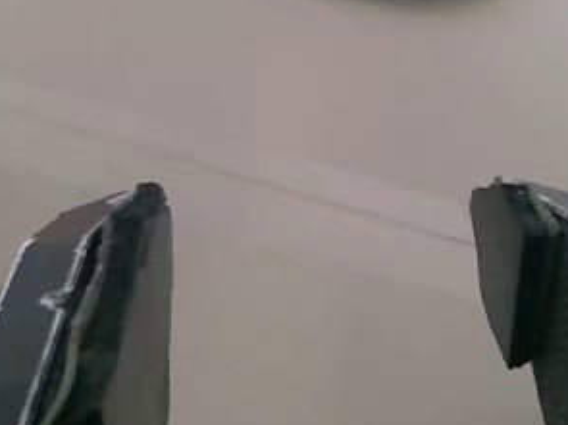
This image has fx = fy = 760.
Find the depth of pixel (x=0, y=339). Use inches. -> It's 2.6 in away.
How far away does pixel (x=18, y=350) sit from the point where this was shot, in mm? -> Pixel (x=18, y=350) sits about 64 mm away.
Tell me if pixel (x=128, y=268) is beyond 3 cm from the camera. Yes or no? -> Yes
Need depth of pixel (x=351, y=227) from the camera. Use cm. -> Close to 31.4 cm.
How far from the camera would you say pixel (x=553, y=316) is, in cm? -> 8.4 cm from the camera.
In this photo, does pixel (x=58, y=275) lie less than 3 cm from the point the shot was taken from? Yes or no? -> No
